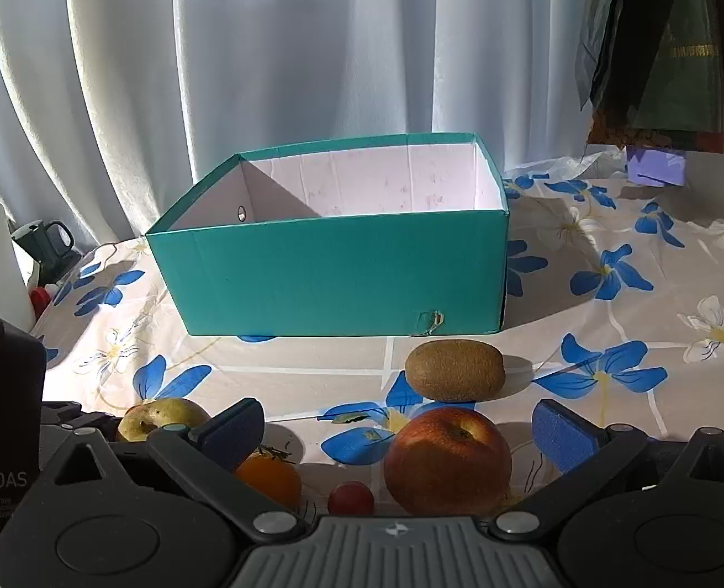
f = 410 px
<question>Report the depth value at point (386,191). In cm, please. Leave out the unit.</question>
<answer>47.3</answer>
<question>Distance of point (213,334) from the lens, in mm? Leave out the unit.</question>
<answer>363</answer>
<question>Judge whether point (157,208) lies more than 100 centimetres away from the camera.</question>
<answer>No.</answer>
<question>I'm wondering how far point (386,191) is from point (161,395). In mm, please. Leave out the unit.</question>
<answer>327</answer>
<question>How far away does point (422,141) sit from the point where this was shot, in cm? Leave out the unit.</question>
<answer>43.0</answer>
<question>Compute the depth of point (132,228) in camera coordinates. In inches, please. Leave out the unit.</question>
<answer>22.7</answer>
